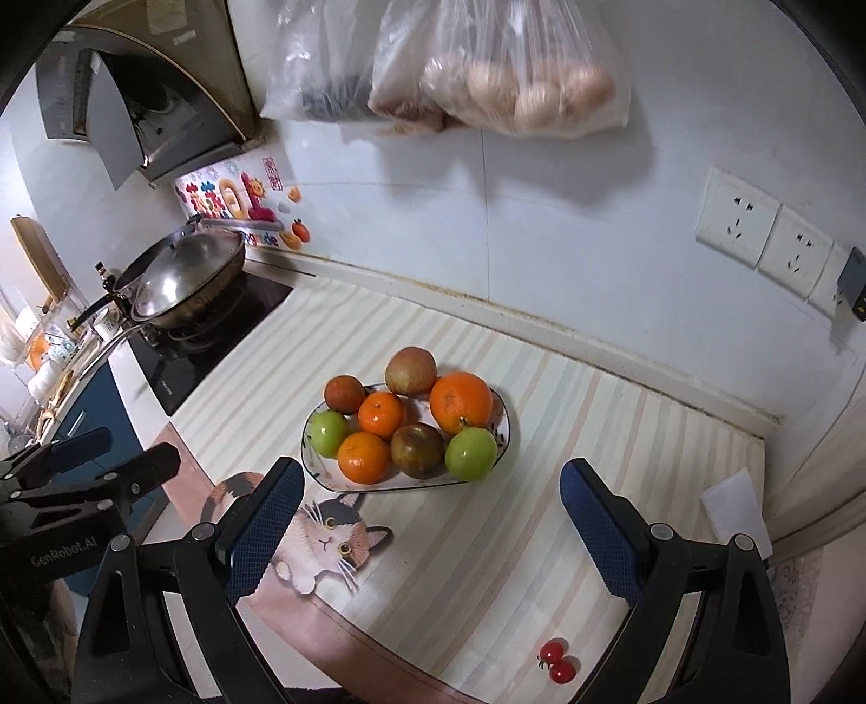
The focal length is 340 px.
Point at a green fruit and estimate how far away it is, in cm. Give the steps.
Location: (470, 455)
Endpoints: (459, 477), (483, 429)
Size in pixels = sqrt((483 - 459)^2 + (477 - 429)^2) = 54 px
Physical size: about 5.9 cm
Distance = focal length * physical size / size in pixels = 340 * 5.9 / 54 = 37.1 cm
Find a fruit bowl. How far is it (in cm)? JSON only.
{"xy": [320, 468], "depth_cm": 41.2}
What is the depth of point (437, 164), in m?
0.388
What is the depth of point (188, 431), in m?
0.493
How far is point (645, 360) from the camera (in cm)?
42.5
